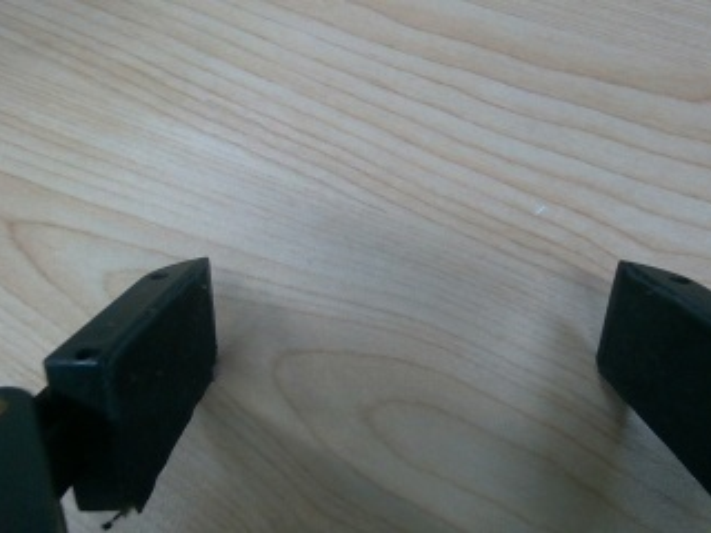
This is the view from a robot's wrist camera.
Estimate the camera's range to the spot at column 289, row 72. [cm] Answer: Its depth is about 14.3 centimeters.
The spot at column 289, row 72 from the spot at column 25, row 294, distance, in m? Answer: About 0.092 meters.
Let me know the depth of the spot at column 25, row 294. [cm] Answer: 11.3 centimeters or so.
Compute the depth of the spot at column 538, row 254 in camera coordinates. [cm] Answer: 11.6 centimeters from the camera.
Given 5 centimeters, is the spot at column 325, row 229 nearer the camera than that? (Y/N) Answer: N
